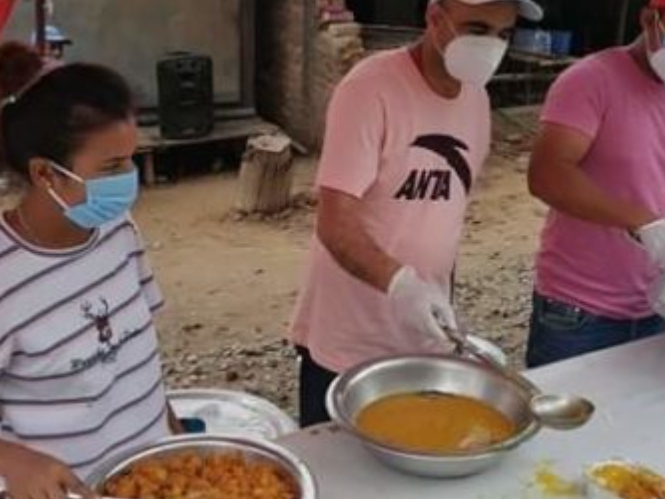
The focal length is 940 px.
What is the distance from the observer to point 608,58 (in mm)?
2197

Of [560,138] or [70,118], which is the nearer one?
[70,118]

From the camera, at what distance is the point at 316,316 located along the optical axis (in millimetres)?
2255

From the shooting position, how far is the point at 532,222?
683cm

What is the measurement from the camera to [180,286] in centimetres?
571

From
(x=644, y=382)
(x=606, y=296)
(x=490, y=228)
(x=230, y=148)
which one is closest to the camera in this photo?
(x=644, y=382)

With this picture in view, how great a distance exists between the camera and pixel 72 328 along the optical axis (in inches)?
63.5

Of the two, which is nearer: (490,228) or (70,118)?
(70,118)

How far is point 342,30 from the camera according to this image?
25.3 feet

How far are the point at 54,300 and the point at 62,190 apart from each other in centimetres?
18

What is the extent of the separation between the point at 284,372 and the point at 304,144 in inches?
161

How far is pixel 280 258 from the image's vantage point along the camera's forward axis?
6.16 m

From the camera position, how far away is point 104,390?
168 centimetres

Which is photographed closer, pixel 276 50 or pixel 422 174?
pixel 422 174

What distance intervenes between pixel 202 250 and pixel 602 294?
4306mm

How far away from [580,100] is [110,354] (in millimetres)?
1208

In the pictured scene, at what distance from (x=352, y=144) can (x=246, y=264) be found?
4.11 m

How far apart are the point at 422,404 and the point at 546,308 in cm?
82

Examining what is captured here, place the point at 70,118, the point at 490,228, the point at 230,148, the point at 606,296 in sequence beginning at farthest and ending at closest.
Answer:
1. the point at 230,148
2. the point at 490,228
3. the point at 606,296
4. the point at 70,118

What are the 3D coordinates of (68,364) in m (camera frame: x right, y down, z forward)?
(-0.44, 0.19, 1.62)

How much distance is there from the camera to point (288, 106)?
8477mm

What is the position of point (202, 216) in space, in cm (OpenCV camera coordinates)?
(-96, -25, 701)

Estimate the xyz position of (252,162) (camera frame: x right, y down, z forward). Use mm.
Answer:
(-573, -628, 6764)
